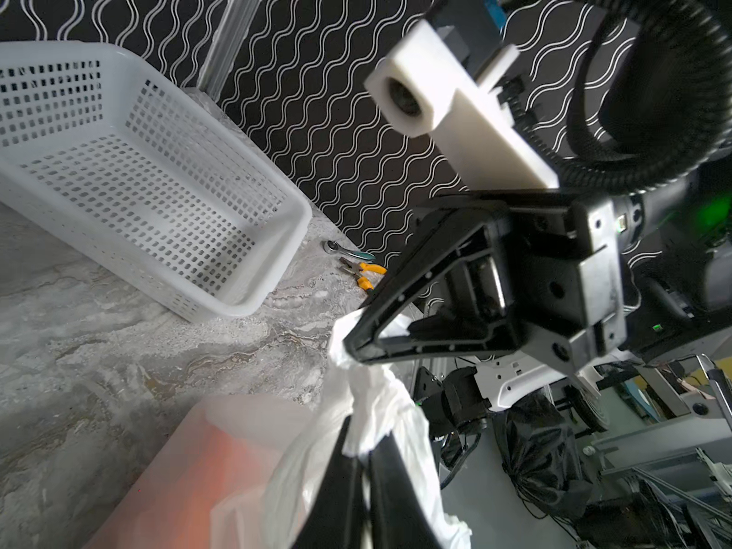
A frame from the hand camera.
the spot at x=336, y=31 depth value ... 59.2 cm.
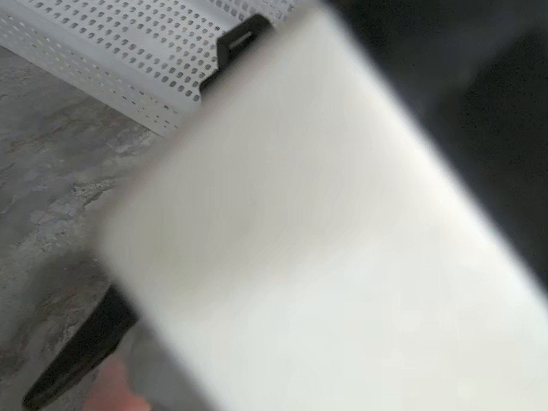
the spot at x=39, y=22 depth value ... 31.0 cm.
